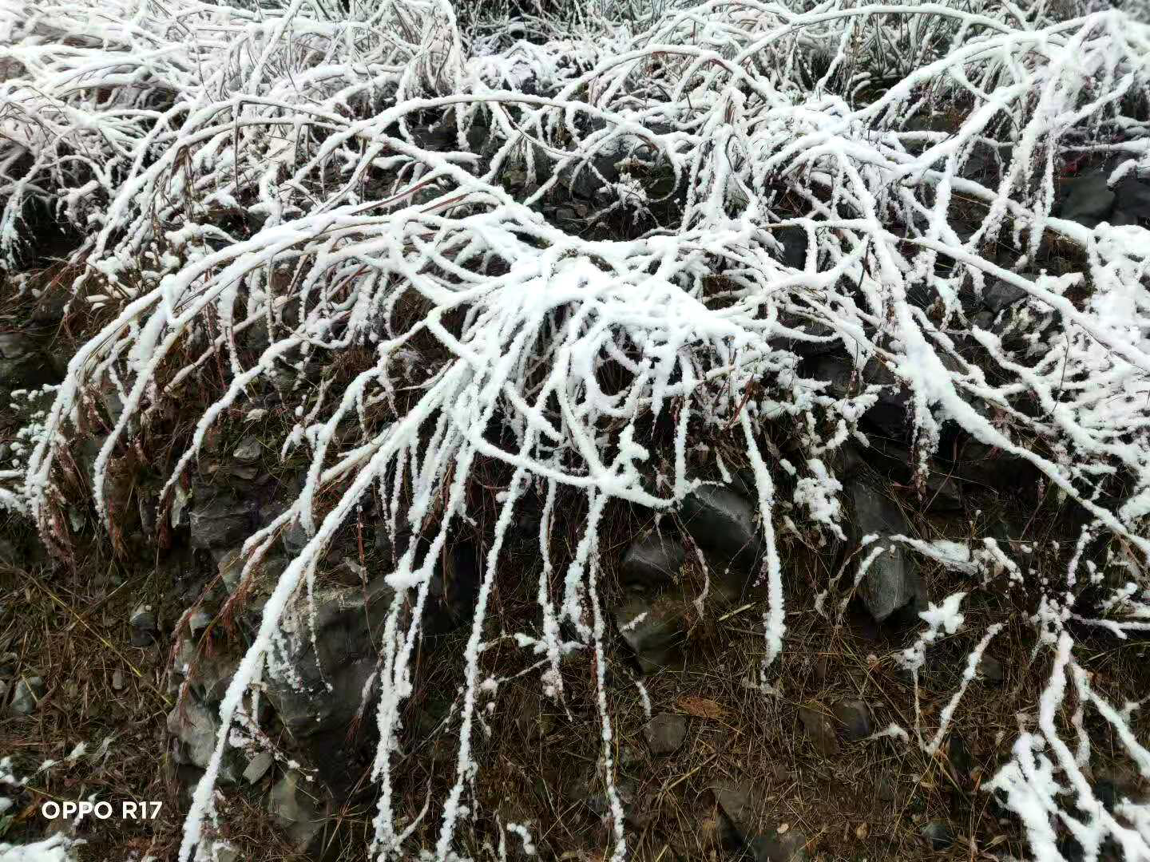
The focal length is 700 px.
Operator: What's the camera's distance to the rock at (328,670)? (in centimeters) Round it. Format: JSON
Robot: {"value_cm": 92}
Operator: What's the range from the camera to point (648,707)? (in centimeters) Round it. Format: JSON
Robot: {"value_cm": 92}
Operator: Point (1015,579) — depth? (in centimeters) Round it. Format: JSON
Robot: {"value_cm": 95}
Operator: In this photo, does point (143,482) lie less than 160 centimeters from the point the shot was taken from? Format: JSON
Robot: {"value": true}
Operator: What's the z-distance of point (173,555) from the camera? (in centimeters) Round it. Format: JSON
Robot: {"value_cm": 112}
